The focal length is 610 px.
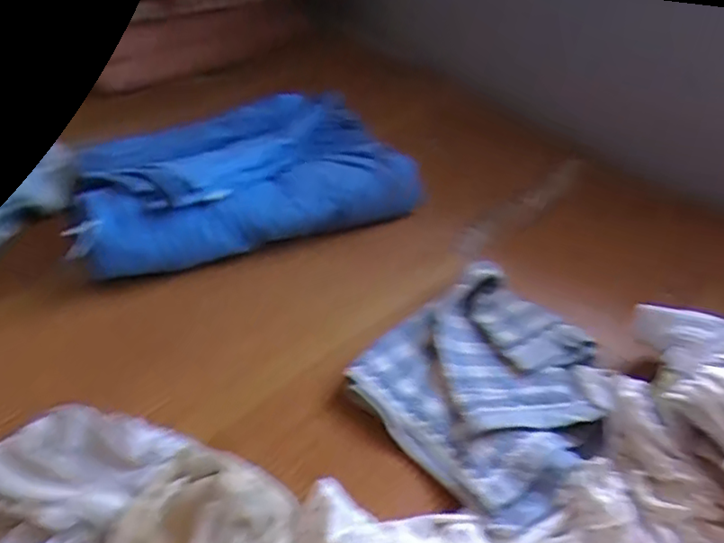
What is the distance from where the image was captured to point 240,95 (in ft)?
4.559

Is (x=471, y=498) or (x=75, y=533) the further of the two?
(x=471, y=498)

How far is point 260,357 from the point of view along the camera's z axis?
2.515 feet

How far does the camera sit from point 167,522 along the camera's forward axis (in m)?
0.490

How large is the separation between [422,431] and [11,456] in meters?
0.395

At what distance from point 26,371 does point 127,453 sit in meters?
0.220

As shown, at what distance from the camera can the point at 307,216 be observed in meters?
0.882

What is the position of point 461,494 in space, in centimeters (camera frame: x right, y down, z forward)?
(9.4, 20.9, 57.6)

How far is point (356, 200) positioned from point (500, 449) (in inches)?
17.01

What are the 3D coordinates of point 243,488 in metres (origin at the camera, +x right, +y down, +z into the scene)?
(-0.095, 0.175, 0.493)

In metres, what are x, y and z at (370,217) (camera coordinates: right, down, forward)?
(0.013, -0.080, 0.906)

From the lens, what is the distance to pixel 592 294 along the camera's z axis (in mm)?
1072

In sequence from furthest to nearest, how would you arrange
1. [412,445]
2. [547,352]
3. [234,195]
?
1. [234,195]
2. [547,352]
3. [412,445]

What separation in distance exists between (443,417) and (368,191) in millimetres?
386

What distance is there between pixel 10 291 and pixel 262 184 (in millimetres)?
345

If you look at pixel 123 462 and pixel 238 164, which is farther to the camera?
pixel 238 164

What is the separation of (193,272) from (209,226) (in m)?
0.064

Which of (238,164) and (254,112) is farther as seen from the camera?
(254,112)

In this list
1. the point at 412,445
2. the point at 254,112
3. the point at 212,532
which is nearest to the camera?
the point at 212,532

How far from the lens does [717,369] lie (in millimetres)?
598

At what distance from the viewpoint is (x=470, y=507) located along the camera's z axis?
56.8 cm

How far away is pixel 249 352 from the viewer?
2.512 feet

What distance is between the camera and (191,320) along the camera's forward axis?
78.1 cm
